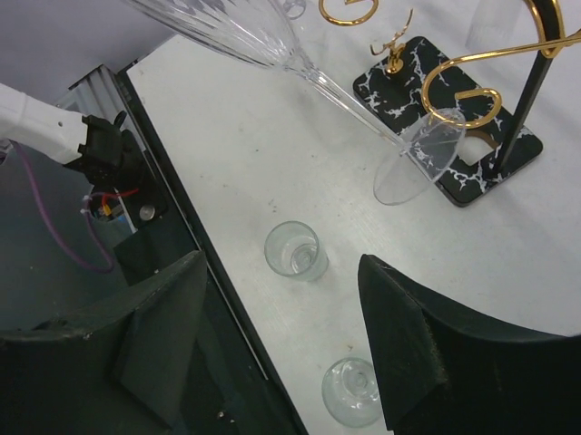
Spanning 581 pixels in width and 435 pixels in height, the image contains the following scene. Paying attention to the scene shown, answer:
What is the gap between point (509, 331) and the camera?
0.07 m

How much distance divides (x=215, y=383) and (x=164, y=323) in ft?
1.55

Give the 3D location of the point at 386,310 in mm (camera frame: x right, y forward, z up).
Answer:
(30, 110, -29)

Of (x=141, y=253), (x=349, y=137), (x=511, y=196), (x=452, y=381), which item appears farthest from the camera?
(x=141, y=253)

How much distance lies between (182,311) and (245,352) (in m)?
0.43

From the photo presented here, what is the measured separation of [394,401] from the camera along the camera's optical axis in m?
0.10

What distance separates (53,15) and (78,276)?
473 millimetres

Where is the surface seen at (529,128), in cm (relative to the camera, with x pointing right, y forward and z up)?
(34.1, 50.0, 12.5)

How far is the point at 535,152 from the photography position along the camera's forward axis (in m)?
0.47

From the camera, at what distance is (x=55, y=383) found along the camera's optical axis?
0.05 m

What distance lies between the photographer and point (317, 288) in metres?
0.52

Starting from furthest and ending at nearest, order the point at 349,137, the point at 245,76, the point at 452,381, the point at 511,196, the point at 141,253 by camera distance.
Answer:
the point at 245,76 → the point at 141,253 → the point at 349,137 → the point at 511,196 → the point at 452,381

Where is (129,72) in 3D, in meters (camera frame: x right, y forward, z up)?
(-0.331, 0.737, 0.299)

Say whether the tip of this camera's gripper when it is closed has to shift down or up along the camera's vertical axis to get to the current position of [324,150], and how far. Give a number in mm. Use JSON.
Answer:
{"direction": "up", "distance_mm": 124}

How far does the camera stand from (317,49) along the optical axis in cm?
62.2

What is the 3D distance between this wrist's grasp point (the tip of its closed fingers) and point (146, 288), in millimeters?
61

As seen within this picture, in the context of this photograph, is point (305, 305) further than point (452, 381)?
Yes

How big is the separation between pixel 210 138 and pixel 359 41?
0.31 metres

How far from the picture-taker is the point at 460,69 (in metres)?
0.53

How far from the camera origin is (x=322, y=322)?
50.2cm

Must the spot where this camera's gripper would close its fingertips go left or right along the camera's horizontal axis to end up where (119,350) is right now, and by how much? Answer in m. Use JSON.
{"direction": "left", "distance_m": 0.032}

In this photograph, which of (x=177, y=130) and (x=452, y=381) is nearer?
(x=452, y=381)

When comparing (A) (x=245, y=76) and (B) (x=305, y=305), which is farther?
(A) (x=245, y=76)

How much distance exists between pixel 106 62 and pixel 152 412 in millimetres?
846

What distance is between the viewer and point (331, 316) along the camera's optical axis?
50.1cm

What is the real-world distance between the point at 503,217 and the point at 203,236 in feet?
1.46

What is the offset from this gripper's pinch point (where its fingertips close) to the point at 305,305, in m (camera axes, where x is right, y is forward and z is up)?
(0.027, 0.366, -0.110)
